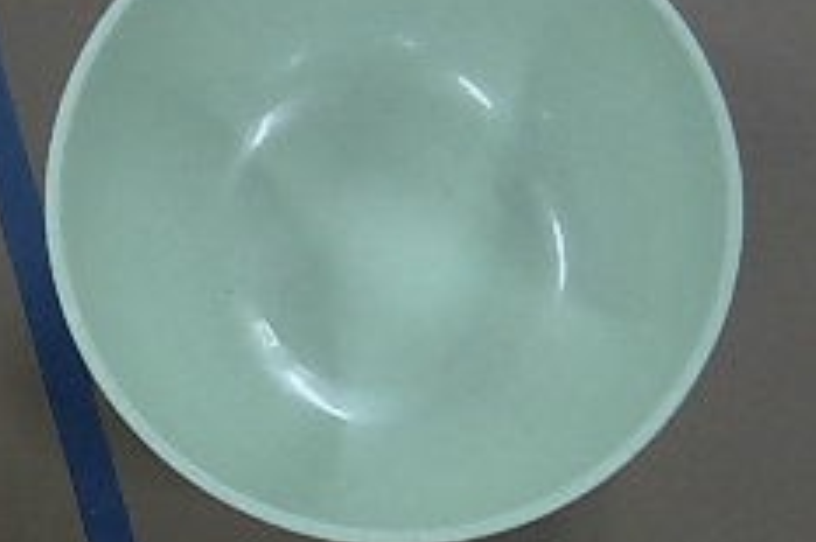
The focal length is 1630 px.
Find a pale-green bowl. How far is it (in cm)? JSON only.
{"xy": [390, 211], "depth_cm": 35.7}
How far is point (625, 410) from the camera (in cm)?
31.8
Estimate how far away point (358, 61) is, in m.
0.353
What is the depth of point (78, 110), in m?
0.316
